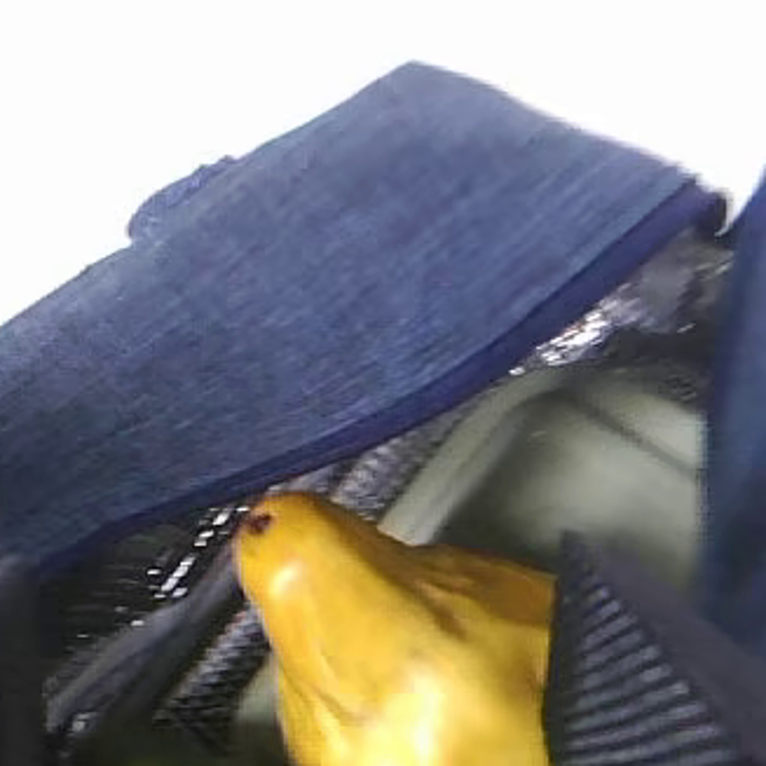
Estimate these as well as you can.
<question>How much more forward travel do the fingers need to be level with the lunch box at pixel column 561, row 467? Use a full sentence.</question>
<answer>Depth-wise, along the approach, the lunch box at pixel column 561, row 467 lies in front of the fingers by 15.7 centimeters.</answer>
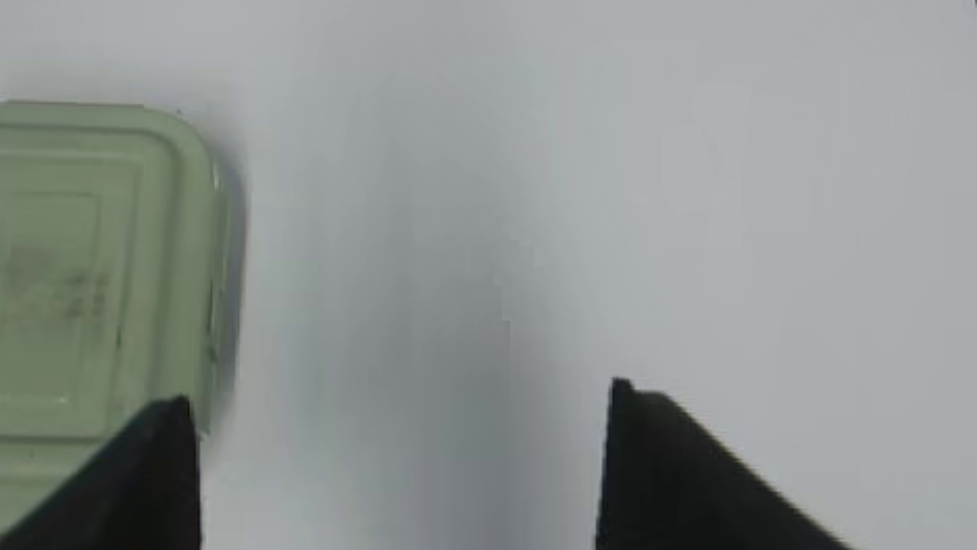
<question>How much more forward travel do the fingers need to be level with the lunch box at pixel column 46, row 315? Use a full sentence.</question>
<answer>Depth-wise, along the approach, the lunch box at pixel column 46, row 315 lies in front of the fingers by 18.4 centimeters.</answer>
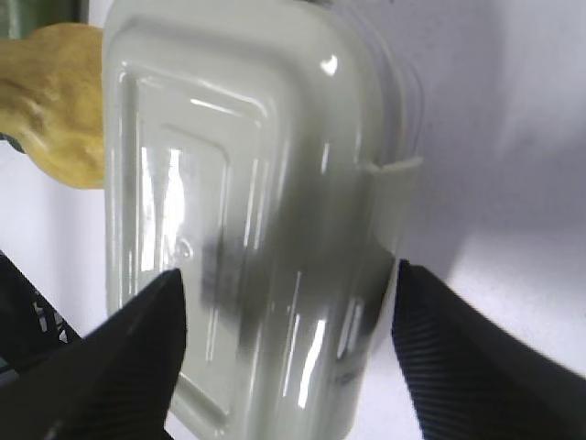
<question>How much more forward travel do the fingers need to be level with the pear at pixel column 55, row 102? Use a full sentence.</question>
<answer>Depth-wise, along the approach, the pear at pixel column 55, row 102 lies in front of the fingers by 8.8 centimeters.</answer>
